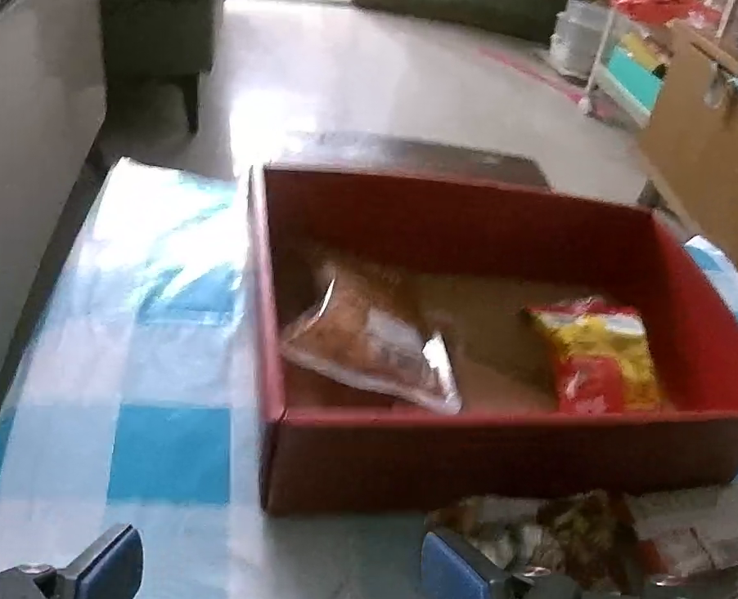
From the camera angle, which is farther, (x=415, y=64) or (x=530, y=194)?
(x=415, y=64)

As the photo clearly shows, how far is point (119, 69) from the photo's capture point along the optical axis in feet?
2.838

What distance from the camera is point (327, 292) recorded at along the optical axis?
298mm

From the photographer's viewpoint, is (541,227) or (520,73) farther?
(520,73)

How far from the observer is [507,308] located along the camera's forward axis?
387mm

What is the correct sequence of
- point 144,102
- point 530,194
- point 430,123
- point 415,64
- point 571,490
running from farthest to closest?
point 415,64
point 430,123
point 144,102
point 530,194
point 571,490

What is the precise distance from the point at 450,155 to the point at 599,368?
12.85 inches

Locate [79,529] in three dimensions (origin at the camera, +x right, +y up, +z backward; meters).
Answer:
(-0.121, -0.095, -0.221)

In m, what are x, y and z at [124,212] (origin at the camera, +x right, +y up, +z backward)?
(-0.166, 0.064, -0.394)

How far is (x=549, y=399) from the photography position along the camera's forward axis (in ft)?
1.099

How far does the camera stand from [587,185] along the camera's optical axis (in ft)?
3.752

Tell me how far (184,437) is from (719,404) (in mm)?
310

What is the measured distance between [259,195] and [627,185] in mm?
1086

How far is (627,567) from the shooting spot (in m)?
0.256

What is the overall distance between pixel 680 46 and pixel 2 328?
1046 mm

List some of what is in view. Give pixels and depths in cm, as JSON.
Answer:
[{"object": "red box", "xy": [512, 457], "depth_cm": 24.1}, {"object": "orange snack bag", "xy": [371, 351], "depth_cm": 28.2}, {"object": "yellow-red packet", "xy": [599, 360], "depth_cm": 31.7}]

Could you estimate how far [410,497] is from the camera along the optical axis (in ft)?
0.818

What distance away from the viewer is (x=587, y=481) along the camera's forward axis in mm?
271
